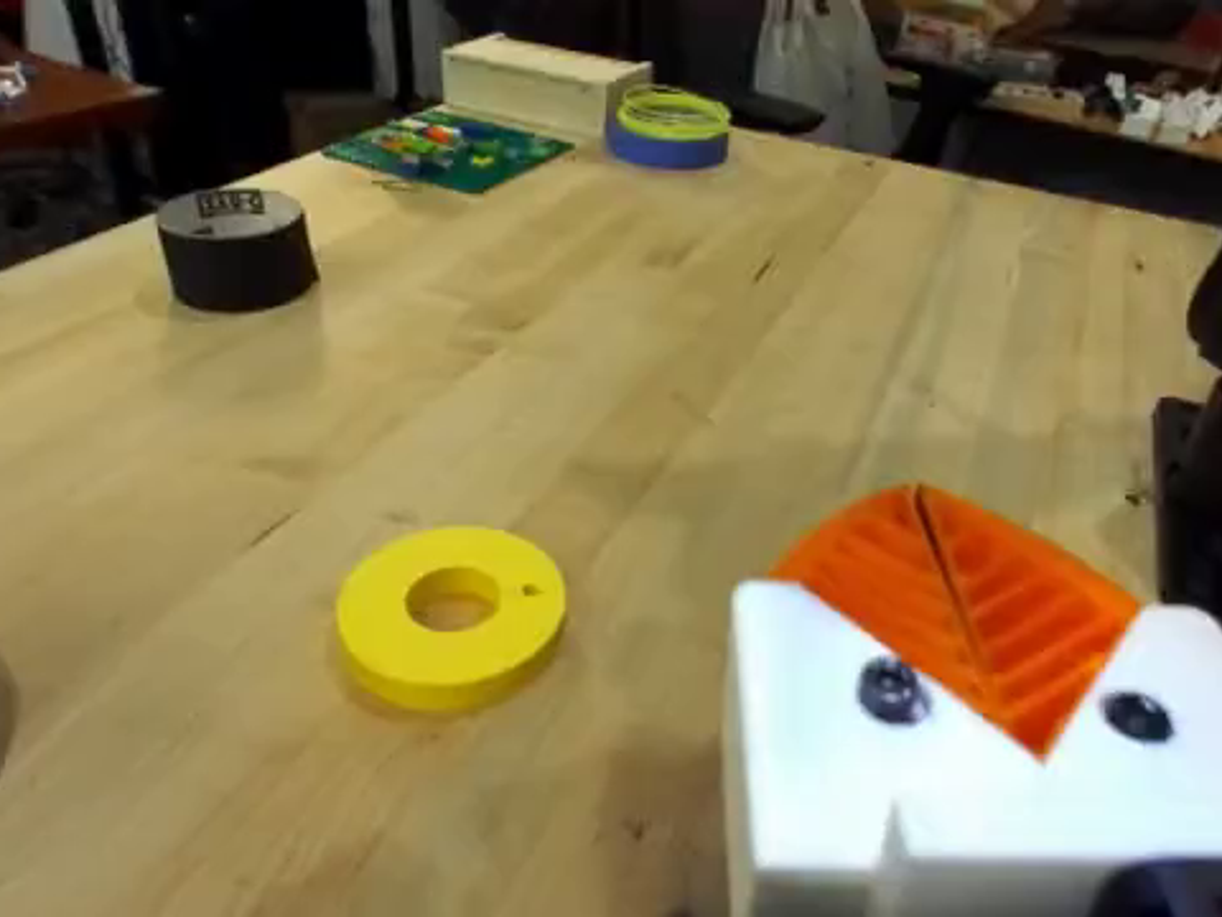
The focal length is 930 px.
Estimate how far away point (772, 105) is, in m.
1.373
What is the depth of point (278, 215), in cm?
57.9
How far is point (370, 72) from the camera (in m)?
2.479
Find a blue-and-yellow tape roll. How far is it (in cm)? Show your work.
Location: (670, 126)
Edge pixels: (607, 127), (729, 127)
Span in pixels = 729 - 607 = 122 px
Physical span: about 11.4 cm
Depth = focal length * physical span / span in pixels = 930 * 11.4 / 122 = 86.9 cm
